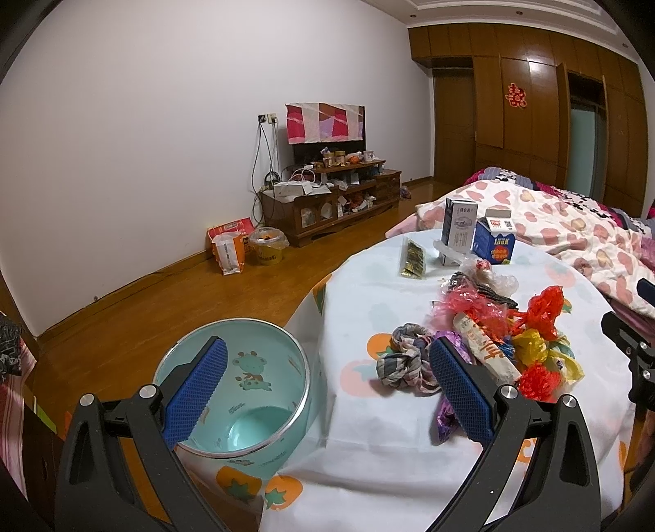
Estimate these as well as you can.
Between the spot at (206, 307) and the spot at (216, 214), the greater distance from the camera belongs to the spot at (216, 214).
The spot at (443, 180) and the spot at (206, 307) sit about 4.25 m from each other.
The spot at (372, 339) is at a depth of 0.31 m.
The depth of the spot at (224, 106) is 1.56 m.
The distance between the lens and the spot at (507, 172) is 1.70 m.
